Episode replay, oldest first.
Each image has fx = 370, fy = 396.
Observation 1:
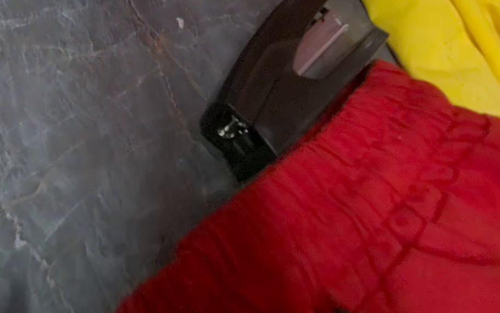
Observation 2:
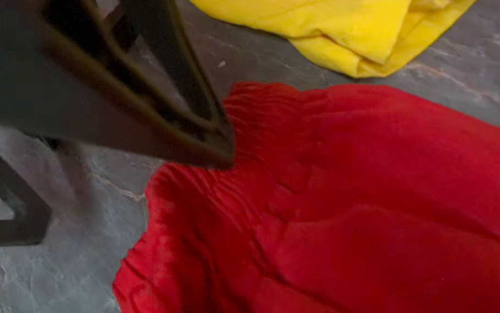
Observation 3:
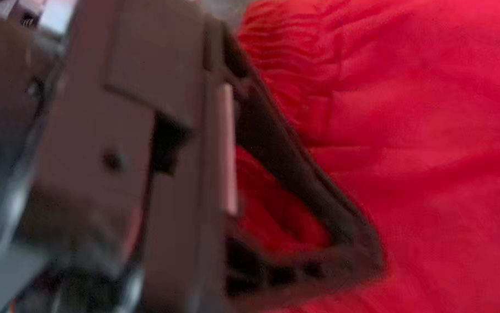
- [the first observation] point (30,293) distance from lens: 4.2 inches
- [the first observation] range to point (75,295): 4.5 inches
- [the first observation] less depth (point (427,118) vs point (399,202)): Point (399,202)
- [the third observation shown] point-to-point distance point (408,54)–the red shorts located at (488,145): 1.7 inches
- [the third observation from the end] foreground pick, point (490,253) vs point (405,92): Point (490,253)
